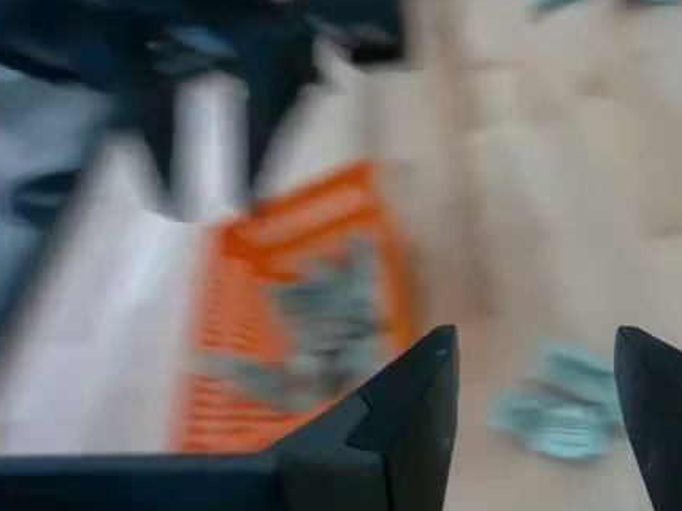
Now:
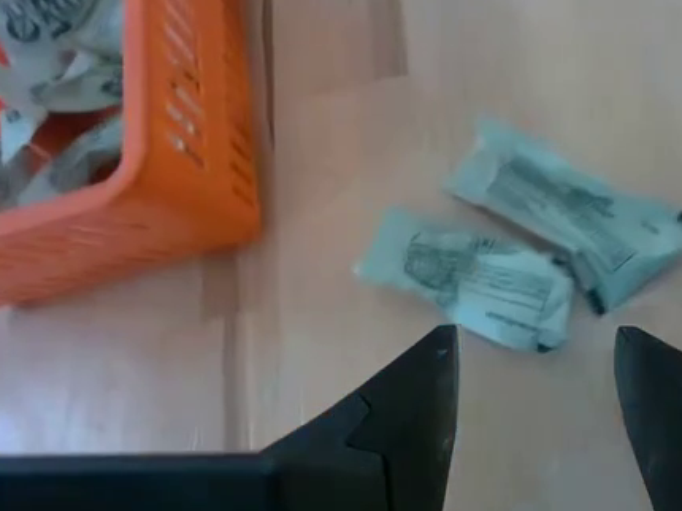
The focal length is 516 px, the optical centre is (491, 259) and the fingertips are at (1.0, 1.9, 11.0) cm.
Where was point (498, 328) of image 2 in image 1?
[558, 448]
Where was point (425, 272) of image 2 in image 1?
[520, 421]
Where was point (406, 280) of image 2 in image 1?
[509, 426]
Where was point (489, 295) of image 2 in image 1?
[554, 431]
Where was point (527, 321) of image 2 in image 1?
[576, 443]
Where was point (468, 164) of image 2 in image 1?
[540, 362]
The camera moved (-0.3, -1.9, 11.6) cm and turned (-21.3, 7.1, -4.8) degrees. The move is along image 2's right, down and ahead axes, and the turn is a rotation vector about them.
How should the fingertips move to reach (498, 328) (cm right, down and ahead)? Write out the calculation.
Match in image 1: (558, 448)
Lens distortion: small
With the camera's turn undone = (558, 448) rotated by (21.3, -7.1, 4.8) degrees = (484, 250)
Disparity in y = 250 - 328 = -78 px
Pixels from centre = 250 - 259 = -9 px
Depth = (focal length * move down - pixels from centre * move ahead) / disparity = (516 * (-1.9) - (-9) * 11.6) / (-78) = (-980.4 - (-104.4)) / (-78) = -876 / (-78) = 11.2 cm
Right of the camera = (x - centre x) * depth / focal length = (498 - 491) * 11.2 / 516 = 0.2 cm
Down from the camera = (y - centre y) * depth / focal length = (328 - 259) * 11.2 / 516 = 1.5 cm
Offset = (right, down, depth) - fingertips = (0.2, 1.5, 11.2) - (1.0, 1.9, 11.0) = (-0.8, -0.4, 0.2) cm
Is that point where the fingertips would close? yes
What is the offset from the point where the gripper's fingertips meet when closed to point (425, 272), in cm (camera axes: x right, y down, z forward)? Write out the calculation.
Match in image 1: (520, 421)
Lens distortion: too large to triangulate
Depth: about 12.6 cm
Right of the camera = (x - centre x) * depth / focal length = (425 - 491) * 12.6 / 516 = -1.6 cm
Down from the camera = (y - centre y) * depth / focal length = (272 - 259) * 12.6 / 516 = 0.3 cm
Offset = (right, down, depth) - fingertips = (-1.6, 0.3, 12.6) - (1.0, 1.9, 11.0) = (-2.6, -1.6, 1.6) cm
Is that point where the fingertips would close? no
